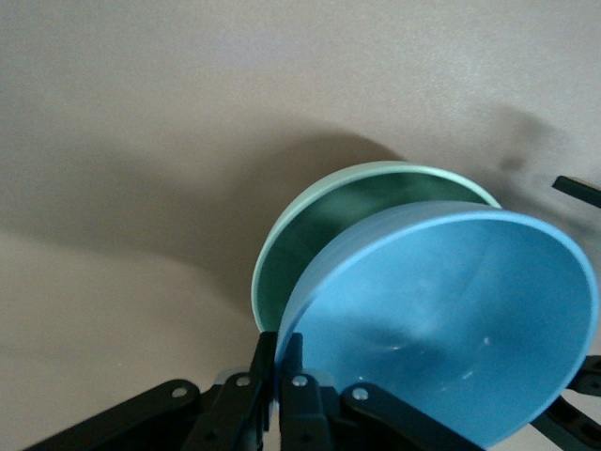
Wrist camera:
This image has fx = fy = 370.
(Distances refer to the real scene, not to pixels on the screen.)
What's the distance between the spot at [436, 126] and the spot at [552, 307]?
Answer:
107 mm.
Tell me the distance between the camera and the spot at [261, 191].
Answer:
210 mm.
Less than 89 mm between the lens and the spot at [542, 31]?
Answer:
No.
